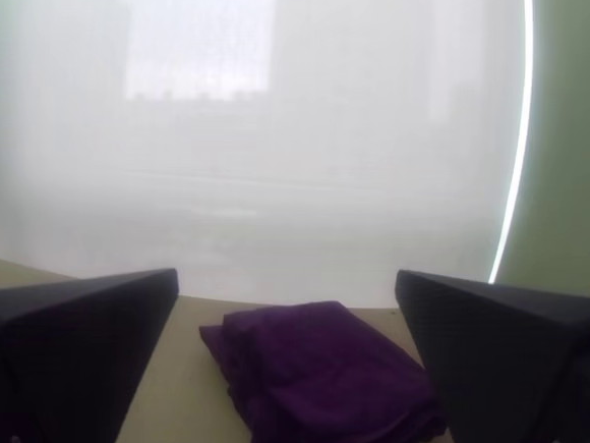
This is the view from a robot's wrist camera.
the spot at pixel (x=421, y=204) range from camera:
73.8cm.
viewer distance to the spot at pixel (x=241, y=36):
61.2cm.
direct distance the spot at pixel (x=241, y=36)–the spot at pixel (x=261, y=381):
60.1cm.
